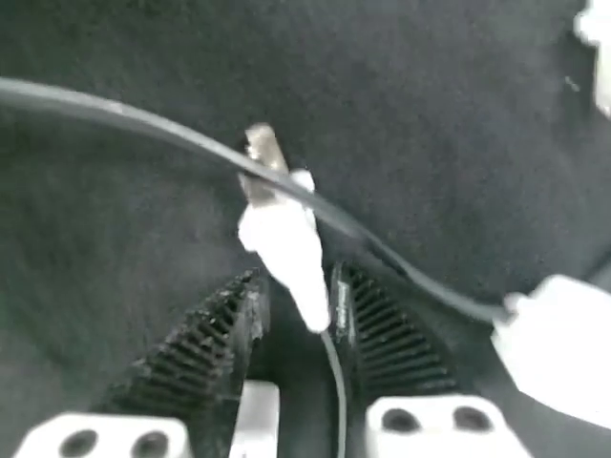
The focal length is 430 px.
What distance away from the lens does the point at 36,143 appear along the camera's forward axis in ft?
0.354

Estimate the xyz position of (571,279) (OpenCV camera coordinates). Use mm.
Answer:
(83, 18, 134)

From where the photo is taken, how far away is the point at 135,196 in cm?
11.5

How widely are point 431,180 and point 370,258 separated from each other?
28 millimetres

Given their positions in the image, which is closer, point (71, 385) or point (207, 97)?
point (207, 97)

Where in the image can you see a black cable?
(173, 134)

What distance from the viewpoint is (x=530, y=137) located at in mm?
115

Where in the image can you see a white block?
(553, 344)

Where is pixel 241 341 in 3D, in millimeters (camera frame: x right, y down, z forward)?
(-14, 29, 105)

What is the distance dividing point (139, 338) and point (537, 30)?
0.137 m

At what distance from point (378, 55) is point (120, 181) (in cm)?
7.2

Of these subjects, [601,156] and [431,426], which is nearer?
[431,426]

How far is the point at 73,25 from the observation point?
0.098 metres

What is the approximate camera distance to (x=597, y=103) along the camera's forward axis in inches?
4.40

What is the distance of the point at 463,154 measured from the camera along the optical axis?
0.379ft

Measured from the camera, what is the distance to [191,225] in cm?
12.0

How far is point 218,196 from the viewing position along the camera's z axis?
11.6cm

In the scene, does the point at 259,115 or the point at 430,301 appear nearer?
the point at 259,115

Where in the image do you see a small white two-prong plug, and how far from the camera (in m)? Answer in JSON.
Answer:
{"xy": [284, 234], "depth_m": 0.113}
